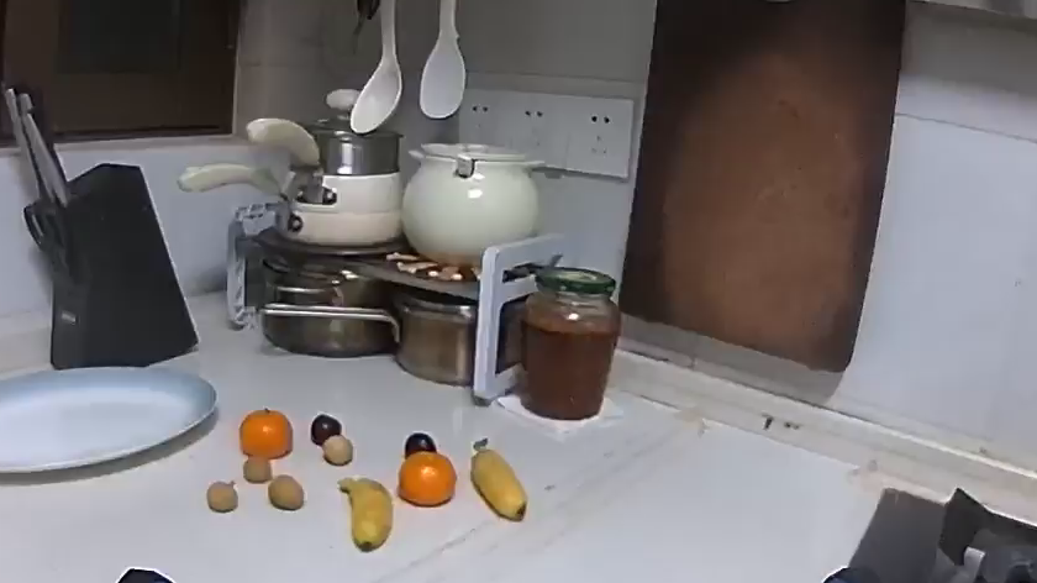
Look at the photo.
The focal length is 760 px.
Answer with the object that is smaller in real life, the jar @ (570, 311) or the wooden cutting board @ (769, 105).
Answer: The jar
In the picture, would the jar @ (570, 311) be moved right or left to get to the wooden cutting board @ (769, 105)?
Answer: Right
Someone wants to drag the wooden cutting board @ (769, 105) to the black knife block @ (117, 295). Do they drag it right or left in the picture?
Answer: Left
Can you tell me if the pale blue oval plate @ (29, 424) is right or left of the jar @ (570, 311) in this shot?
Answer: Left
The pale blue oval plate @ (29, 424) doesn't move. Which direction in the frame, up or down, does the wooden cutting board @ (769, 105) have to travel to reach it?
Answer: Down
